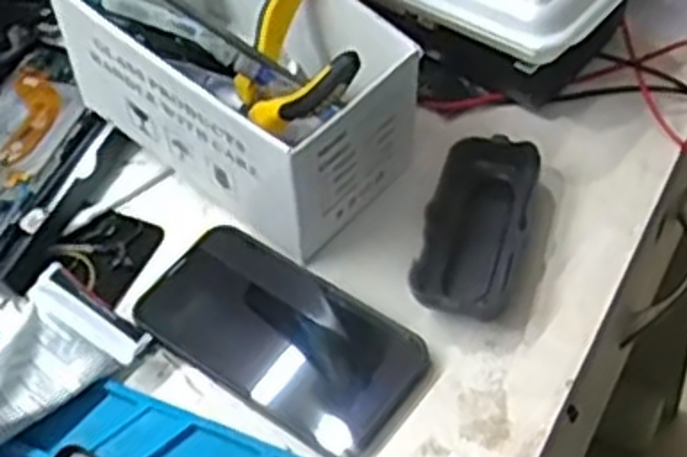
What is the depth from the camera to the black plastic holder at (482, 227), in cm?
54.4
